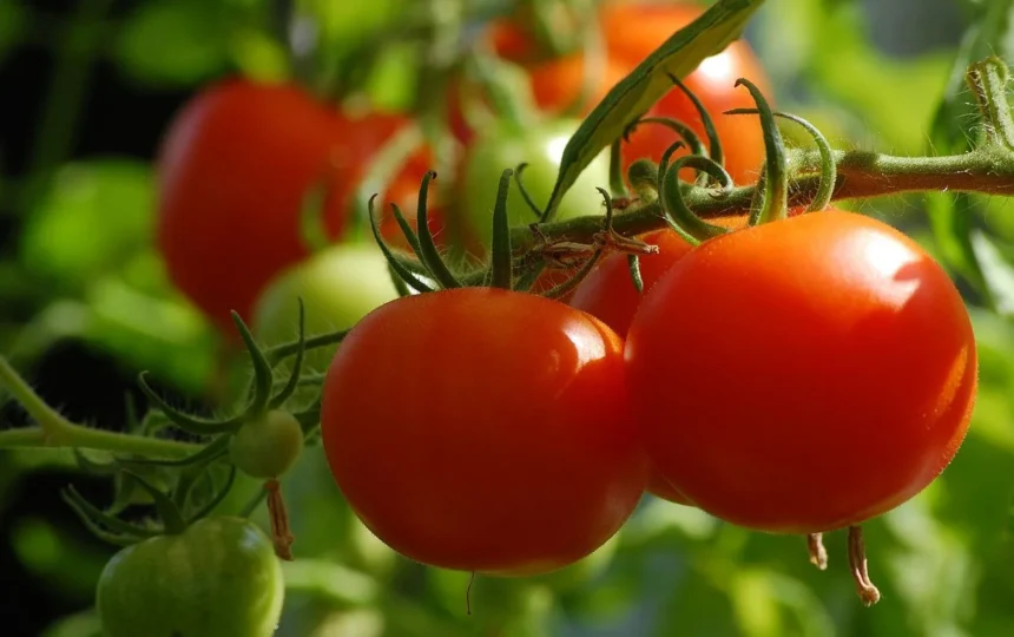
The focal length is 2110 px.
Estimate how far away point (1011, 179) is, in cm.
41.4
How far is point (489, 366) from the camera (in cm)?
39.8
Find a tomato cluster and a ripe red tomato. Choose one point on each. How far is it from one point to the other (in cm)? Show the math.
Tomato cluster: pixel (657, 394), depth ~ 39.3 cm
Ripe red tomato: pixel (802, 372), depth ~ 38.1 cm
Gap in the image plane ~ 2.6 cm
Depth gap = 39.3 - 38.1 = 1.2 cm
Distance = sqrt(gap in the image plane**2 + depth gap**2) = sqrt(2.6**2 + 1.2**2) = 2.9 cm
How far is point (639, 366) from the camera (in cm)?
39.7
